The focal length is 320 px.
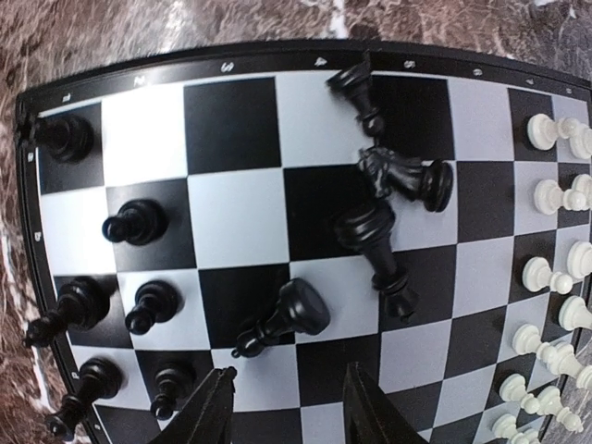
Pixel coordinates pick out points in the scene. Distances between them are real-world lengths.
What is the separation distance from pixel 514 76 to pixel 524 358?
0.449 feet

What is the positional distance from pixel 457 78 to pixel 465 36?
3.8 cm

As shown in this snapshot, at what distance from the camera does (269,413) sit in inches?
4.52

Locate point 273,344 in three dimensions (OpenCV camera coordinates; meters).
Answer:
(-0.005, 0.044, 0.109)

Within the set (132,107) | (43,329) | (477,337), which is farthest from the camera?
(477,337)

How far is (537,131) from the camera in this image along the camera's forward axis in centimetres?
10.1

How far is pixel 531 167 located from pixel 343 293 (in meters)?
0.10

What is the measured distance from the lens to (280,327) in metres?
0.10

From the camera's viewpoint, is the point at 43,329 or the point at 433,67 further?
the point at 433,67

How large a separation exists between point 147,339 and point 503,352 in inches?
6.26

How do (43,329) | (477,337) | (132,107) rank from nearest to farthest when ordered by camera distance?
(43,329) → (132,107) → (477,337)

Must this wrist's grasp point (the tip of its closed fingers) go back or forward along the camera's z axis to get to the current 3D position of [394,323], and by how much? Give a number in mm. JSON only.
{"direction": "forward", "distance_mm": 19}

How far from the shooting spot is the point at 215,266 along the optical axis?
10.5cm

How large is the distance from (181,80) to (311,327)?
0.09m

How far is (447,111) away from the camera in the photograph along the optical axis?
0.338ft

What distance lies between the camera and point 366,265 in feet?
0.36

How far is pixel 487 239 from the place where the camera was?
0.363 feet

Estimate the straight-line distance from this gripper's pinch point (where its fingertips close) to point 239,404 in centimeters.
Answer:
3.6

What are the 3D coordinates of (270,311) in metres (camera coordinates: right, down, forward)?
(-0.006, 0.031, 0.109)

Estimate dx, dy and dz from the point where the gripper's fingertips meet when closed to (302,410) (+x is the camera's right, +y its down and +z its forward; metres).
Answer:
(0.006, 0.026, 0.022)

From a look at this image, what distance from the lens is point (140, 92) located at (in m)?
0.10

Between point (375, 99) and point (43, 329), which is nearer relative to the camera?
point (43, 329)

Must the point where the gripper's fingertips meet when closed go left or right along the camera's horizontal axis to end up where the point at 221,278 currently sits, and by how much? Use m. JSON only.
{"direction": "left", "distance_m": 0.023}

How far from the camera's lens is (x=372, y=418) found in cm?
6.6

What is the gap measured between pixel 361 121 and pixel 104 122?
8.9 centimetres

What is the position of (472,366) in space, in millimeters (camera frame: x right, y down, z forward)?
(85, 66, 119)

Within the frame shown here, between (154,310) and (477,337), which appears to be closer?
(154,310)
